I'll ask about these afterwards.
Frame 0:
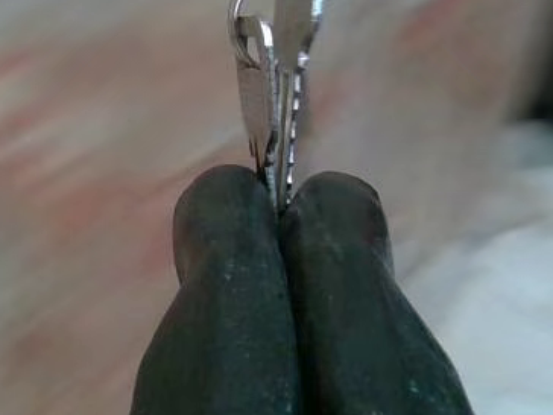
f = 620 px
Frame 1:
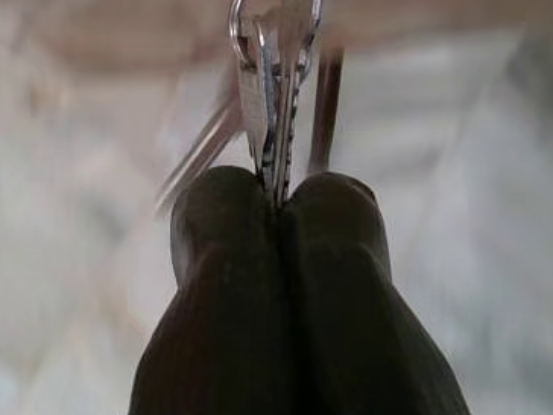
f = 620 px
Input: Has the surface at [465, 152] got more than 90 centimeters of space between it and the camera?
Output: No.
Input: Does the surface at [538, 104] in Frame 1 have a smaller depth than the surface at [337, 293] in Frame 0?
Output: No.
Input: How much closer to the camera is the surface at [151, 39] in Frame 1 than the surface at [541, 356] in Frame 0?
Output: 54.8 centimeters.
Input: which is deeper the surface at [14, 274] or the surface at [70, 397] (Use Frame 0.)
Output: The surface at [70, 397].
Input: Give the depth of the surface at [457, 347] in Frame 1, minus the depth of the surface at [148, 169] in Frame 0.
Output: 37.5 centimeters.
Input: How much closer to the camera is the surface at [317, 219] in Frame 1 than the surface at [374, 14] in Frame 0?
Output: 30.3 centimeters.
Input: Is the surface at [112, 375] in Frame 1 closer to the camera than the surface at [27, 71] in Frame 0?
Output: No.
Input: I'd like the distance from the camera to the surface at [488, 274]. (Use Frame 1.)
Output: 67.9 centimeters.
